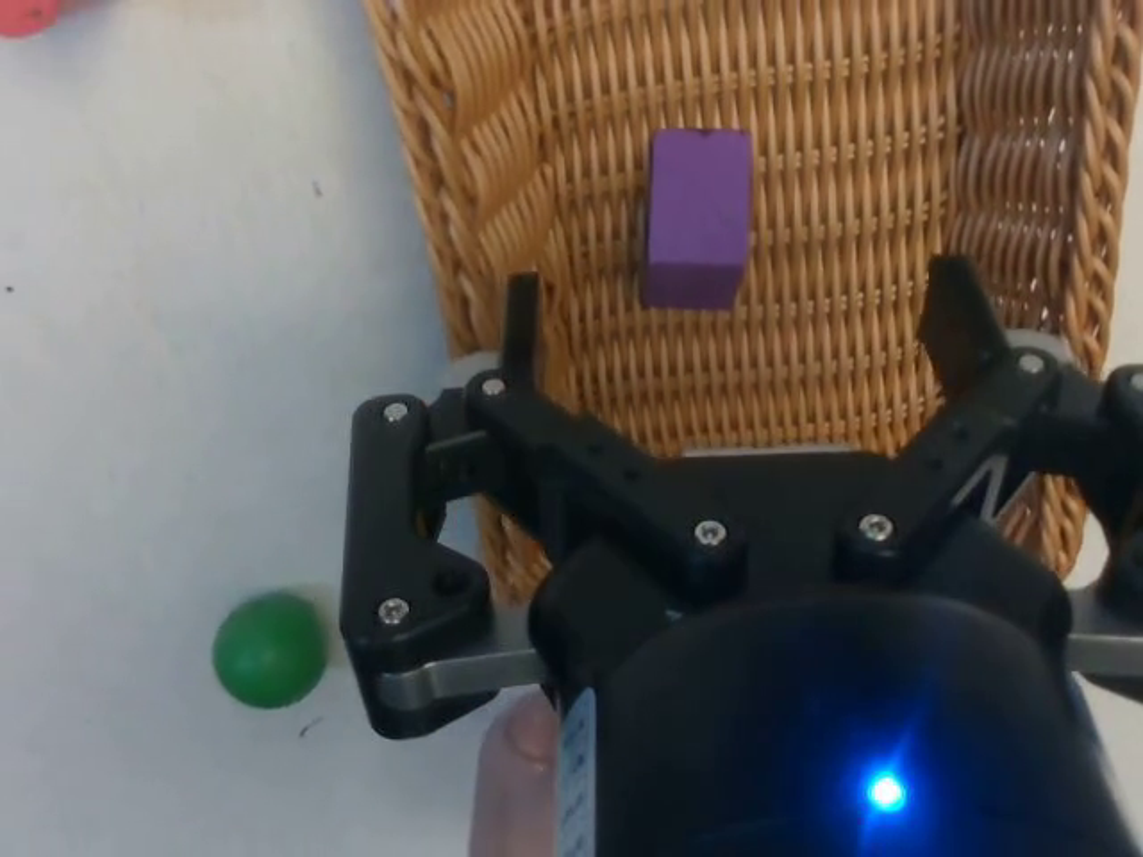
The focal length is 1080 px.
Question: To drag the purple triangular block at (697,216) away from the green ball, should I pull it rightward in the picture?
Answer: yes

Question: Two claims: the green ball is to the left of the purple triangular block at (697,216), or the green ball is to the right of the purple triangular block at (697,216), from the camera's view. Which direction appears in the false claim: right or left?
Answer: right

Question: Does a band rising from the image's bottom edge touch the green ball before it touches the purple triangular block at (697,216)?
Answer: yes

